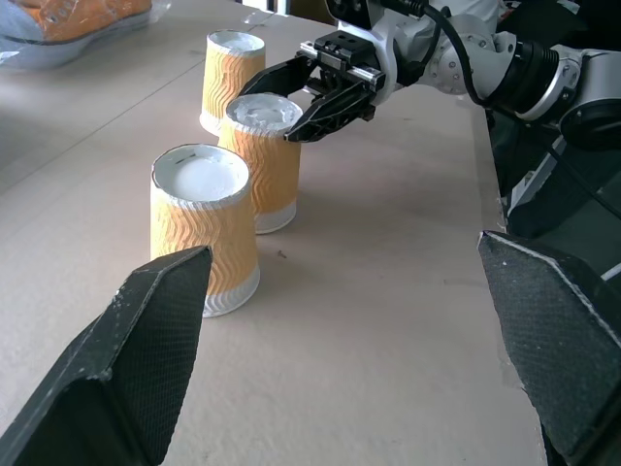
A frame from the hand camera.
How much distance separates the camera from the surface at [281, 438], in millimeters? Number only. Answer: 192
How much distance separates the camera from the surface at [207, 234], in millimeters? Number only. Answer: 200
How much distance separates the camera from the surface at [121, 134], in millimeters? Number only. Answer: 357
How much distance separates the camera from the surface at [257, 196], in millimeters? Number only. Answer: 265
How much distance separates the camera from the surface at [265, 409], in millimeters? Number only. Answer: 202
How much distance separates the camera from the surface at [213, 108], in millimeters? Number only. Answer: 359
